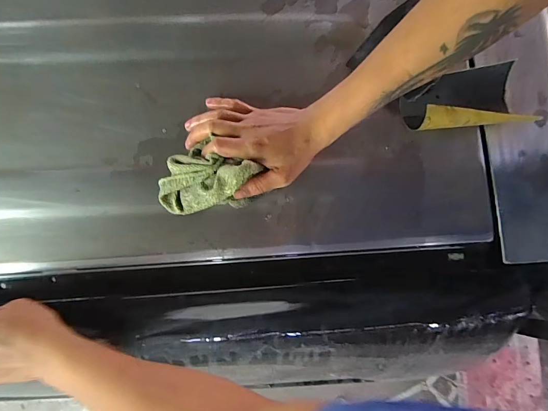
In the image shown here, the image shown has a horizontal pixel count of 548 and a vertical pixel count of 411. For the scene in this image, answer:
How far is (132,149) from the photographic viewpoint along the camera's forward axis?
40.4cm

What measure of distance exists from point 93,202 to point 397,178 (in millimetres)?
381

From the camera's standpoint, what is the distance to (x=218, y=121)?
0.381 metres

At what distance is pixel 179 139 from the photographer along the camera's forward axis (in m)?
0.413

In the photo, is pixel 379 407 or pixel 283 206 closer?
pixel 379 407

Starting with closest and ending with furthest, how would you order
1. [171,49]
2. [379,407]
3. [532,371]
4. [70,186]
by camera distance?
1. [379,407]
2. [70,186]
3. [171,49]
4. [532,371]

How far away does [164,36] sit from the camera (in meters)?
0.426

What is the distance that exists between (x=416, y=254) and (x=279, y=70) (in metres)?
0.300

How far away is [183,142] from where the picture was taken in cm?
41.4

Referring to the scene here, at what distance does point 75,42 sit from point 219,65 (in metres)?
0.189

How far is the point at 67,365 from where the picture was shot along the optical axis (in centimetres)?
30.2

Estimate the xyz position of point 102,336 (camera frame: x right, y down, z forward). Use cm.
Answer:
(-20.7, 15.8, 38.1)

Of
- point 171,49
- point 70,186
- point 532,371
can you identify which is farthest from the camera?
point 532,371

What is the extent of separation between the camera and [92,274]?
39.4 centimetres

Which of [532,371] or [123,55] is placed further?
[532,371]

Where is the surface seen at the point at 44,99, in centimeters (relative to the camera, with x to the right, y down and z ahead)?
(-29.1, -13.4, 39.5)

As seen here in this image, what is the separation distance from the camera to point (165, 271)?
40.4 cm

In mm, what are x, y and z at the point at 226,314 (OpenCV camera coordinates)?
(-60, 134, 405)

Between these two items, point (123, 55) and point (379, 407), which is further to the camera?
point (123, 55)

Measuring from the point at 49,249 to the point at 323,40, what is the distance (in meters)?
0.442

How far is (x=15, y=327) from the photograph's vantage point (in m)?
0.323

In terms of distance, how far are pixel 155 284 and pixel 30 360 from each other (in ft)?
0.467

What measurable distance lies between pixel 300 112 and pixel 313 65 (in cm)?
8.4
